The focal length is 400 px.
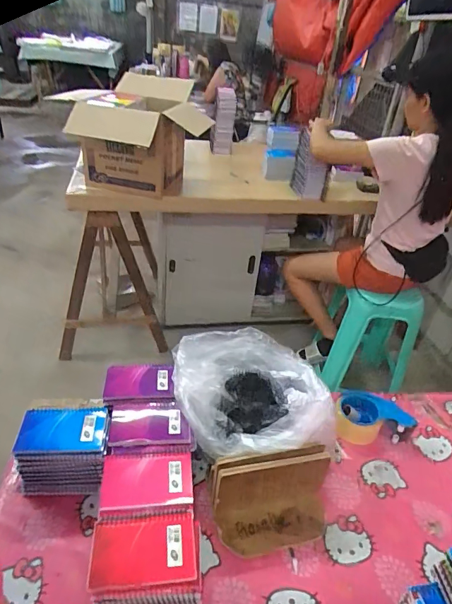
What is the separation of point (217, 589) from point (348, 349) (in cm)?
130.4

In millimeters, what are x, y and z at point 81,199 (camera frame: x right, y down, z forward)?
(-541, -382, 1509)

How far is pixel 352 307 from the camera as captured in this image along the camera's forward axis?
1679 mm

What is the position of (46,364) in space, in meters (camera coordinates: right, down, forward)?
(-0.829, 0.289, 1.866)

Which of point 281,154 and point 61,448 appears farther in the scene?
point 281,154

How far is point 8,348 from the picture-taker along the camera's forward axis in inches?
74.39

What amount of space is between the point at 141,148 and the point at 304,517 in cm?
114.4

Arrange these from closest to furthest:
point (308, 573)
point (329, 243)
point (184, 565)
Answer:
point (184, 565) → point (308, 573) → point (329, 243)

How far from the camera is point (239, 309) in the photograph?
2.312m

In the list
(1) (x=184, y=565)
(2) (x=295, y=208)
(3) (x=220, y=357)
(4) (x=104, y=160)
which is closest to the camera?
(1) (x=184, y=565)

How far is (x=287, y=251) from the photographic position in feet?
6.663

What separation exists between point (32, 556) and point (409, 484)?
0.660 meters

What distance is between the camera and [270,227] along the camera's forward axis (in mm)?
1960

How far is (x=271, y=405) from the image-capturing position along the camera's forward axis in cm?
75.6

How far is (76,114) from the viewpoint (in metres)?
1.295

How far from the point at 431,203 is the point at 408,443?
2.825 ft

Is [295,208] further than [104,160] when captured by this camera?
Yes

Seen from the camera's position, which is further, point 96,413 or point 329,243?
point 329,243

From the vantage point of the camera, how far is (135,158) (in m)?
1.357

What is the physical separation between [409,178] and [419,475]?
951 mm

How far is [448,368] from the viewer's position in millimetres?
2055

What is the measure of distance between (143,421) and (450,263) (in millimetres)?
1839

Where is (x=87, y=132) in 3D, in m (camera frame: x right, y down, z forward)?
(-0.441, -0.537, 1.281)
